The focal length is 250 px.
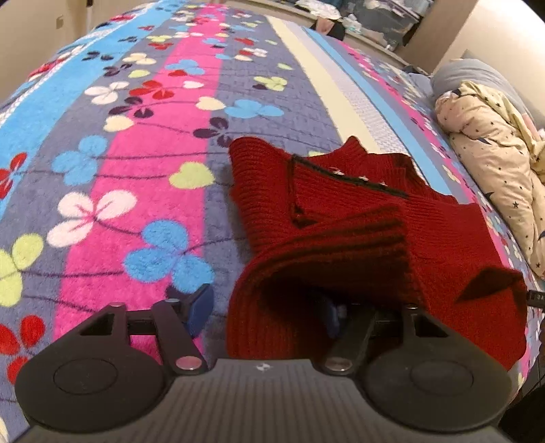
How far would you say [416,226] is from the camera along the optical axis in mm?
260

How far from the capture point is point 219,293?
0.184 m

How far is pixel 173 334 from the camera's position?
0.073 meters

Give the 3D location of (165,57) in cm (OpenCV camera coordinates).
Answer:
(-19.4, -33.2, 38.5)

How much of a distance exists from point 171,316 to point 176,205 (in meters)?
0.148

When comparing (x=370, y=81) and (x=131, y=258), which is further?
(x=370, y=81)

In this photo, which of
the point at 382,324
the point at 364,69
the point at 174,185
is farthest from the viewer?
the point at 364,69

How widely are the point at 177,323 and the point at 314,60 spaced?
2.645ft

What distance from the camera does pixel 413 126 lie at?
2.075ft

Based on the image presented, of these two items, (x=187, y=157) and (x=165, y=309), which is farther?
(x=187, y=157)

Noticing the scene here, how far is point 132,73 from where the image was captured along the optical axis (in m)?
0.325

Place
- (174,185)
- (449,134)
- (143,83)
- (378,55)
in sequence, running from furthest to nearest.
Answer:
(378,55)
(449,134)
(143,83)
(174,185)

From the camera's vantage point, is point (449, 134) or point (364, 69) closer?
point (449, 134)

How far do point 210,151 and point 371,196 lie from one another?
0.597 ft

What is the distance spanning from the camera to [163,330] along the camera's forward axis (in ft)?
0.246

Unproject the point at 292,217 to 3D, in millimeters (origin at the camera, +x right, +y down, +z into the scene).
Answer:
(22, -8, 201)

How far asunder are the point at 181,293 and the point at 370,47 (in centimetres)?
221.4

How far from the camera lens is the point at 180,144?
0.261 meters

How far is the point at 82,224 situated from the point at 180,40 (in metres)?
0.534

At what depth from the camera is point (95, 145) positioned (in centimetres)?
22.1

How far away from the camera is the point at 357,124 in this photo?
447mm

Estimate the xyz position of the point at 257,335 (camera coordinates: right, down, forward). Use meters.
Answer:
(-0.004, 0.061, 0.136)

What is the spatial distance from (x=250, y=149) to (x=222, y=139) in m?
0.088
